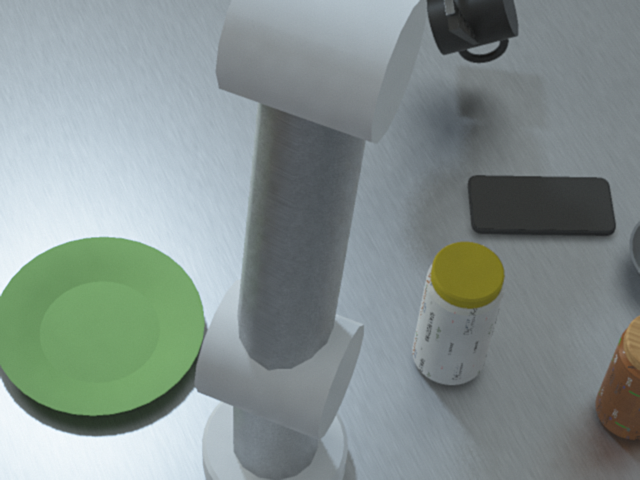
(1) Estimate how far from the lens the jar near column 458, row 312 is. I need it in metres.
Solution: 1.35 metres
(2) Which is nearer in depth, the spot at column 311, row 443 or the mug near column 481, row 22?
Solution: The spot at column 311, row 443
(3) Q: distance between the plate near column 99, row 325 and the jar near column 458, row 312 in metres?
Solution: 0.36 metres
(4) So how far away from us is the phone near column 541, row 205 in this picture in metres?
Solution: 1.58 metres
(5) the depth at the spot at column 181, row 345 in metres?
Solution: 1.45 metres
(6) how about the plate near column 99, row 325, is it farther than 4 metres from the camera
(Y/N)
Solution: N
